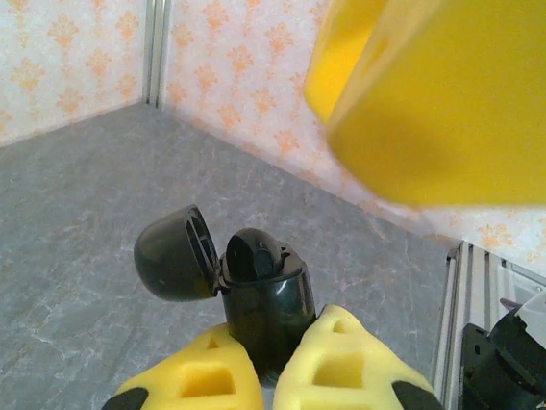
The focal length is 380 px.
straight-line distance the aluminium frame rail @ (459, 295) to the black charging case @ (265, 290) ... 0.593 metres
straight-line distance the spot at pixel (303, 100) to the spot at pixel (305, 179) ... 0.166 metres
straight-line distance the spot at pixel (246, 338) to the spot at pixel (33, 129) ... 0.717 metres
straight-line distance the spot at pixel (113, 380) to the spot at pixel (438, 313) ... 0.432 metres
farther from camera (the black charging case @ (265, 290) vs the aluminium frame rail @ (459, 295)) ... the aluminium frame rail
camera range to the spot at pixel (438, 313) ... 0.545 metres
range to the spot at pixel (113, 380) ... 0.359 metres
